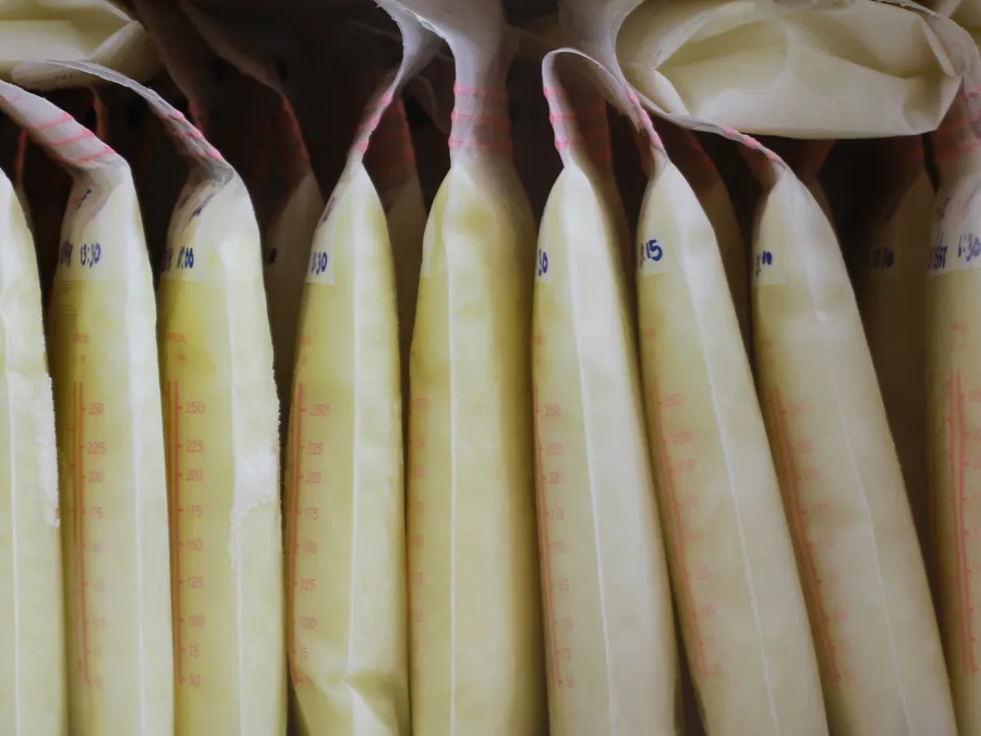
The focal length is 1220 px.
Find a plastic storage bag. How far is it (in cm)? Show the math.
Position in the image: (108, 430)
Opposite edges: (60, 73), (134, 728)
Apparent size = sqrt((134 - 60)**2 + (728 - 73)**2) = 659 px
True size ~ 15.7 cm
Depth = focal length * true size / apparent size = 1220 * 15.7 / 659 = 29.1 cm
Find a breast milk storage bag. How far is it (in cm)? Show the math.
Position in the image: (352, 449)
Opposite edges: (337, 732), (404, 14)
Apparent size = sqrt((404 - 337)**2 + (732 - 14)**2) = 721 px
True size ~ 17.8 cm
Depth = focal length * true size / apparent size = 1220 * 17.8 / 721 = 30.1 cm
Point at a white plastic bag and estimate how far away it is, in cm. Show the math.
Position in the image: (594, 451)
Opposite edges: (562, 53), (609, 730)
Apparent size = sqrt((609 - 562)**2 + (730 - 53)**2) = 679 px
True size ~ 16.5 cm
Depth = focal length * true size / apparent size = 1220 * 16.5 / 679 = 29.6 cm
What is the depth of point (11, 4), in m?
0.312
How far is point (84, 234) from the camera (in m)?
0.294
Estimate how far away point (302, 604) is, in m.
0.305
